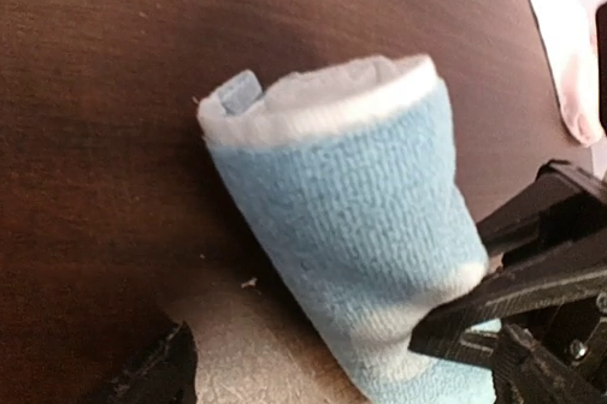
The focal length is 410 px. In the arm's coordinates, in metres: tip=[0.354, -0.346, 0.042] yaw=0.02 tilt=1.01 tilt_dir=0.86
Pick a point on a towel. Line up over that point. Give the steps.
Towel: at (336, 160)
Going straight down, the gripper lands at: (266, 332)
Offset right in the picture ≈ -0.022 m (measured in the arm's xy plane; from this camera angle, the point appears right of the landing spot)
Offset up in the picture ≈ 0.043 m
Picture right, in the arm's axes = (cos(yaw), sin(yaw)) = (cos(0.02), sin(0.02)) = (1.000, 0.020)
Picture up, in the arm's axes = (-sin(yaw), cos(yaw)) = (-0.020, 1.000)
Move = offset right × picture right + offset up × picture up = -0.022 × (1.000, 0.020) + 0.043 × (-0.020, 1.000) = (-0.023, 0.043) m
Target = tip + move = (0.354, -0.346) + (-0.023, 0.043) = (0.331, -0.303) m
Distance to move = √((-0.023)² + 0.043²) = 0.049 m
Lined up before moving (within 0.02 m)? 0.049 ≥ 0.02, so no
